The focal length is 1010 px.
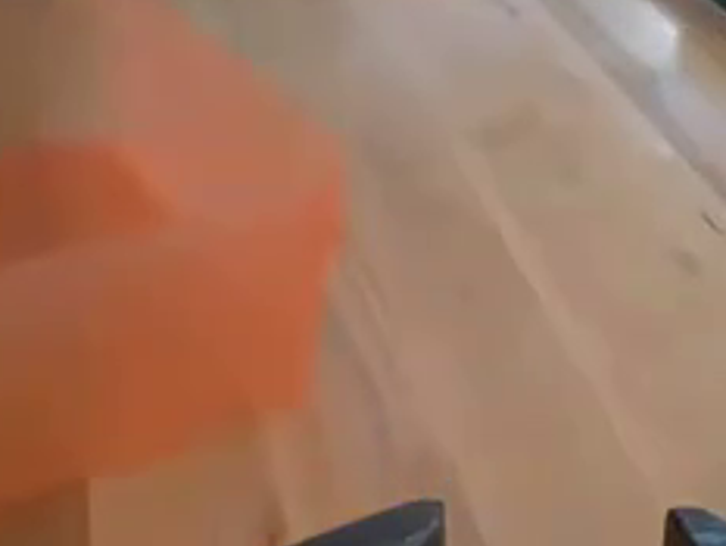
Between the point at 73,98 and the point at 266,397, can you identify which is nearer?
the point at 266,397

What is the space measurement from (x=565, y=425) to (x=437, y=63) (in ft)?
0.771

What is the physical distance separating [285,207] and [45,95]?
0.179m

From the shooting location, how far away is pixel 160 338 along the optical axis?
231 mm

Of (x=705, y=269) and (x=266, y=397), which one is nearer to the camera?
(x=266, y=397)

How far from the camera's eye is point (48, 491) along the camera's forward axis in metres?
0.247

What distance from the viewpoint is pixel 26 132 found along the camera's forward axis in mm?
385

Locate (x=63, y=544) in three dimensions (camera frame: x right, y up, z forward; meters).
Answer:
(-0.068, -0.062, 0.235)

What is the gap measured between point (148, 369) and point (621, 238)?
0.177 m

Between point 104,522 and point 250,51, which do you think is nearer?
point 104,522

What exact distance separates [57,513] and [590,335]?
0.155 meters

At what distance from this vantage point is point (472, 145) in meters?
0.396

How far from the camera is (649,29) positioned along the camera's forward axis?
0.496 m

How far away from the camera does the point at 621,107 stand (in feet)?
1.400

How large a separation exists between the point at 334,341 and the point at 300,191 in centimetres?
6.7

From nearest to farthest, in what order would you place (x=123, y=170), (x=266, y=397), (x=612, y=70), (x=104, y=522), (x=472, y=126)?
(x=104, y=522) → (x=266, y=397) → (x=123, y=170) → (x=472, y=126) → (x=612, y=70)

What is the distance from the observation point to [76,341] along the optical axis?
0.722 feet

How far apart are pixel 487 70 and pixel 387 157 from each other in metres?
0.093

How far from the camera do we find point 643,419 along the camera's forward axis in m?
0.267

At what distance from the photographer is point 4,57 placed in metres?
0.372

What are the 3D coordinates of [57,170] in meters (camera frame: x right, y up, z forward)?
(-0.105, 0.035, 0.373)

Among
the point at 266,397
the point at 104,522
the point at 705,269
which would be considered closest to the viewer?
the point at 104,522

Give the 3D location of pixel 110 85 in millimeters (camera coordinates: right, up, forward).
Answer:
(-87, 65, 377)
